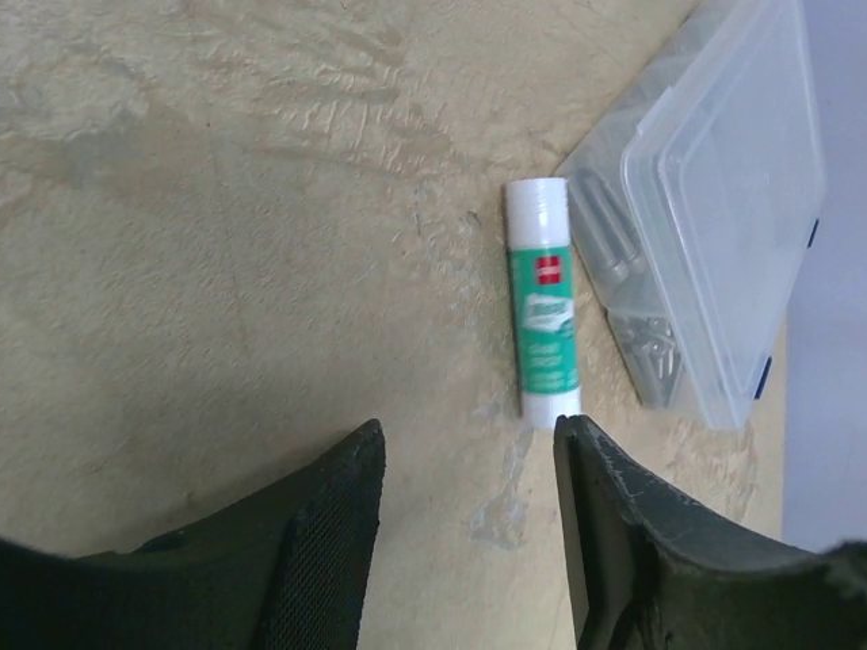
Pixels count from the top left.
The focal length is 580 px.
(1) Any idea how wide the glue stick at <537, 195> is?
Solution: 19 millimeters
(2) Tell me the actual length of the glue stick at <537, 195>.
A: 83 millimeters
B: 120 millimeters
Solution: A: 83 millimeters
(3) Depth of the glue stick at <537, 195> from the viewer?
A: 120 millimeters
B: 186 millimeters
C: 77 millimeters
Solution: B: 186 millimeters
